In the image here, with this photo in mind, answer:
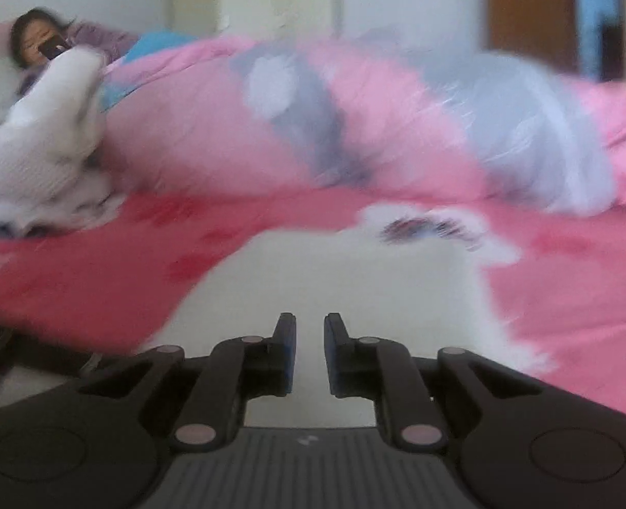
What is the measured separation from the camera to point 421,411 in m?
0.063

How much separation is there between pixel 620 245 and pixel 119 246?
2.428ft

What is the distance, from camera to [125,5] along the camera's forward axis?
172.1cm

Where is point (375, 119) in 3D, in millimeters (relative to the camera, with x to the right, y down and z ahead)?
(97, -207, 560)

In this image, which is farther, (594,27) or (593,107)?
(594,27)

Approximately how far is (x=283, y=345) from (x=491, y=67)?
24.19 inches

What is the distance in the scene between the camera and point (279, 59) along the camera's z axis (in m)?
0.590

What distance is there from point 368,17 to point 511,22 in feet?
3.335

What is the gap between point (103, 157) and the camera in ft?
2.041

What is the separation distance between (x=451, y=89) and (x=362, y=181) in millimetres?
224

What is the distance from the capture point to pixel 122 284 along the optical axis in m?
0.369

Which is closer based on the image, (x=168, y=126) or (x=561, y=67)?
(x=168, y=126)

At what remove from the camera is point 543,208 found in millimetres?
564

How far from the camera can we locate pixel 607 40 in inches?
61.41

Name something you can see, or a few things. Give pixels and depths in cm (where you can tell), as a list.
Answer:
- towel (343, 287)
- quilt (352, 122): 57.8 cm
- sheet (95, 277): 37.9 cm
- person (41, 36)

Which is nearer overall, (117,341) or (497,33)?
(117,341)

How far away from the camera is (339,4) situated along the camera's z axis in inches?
90.38

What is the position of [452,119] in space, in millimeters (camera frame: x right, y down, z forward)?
(209, -198, 519)
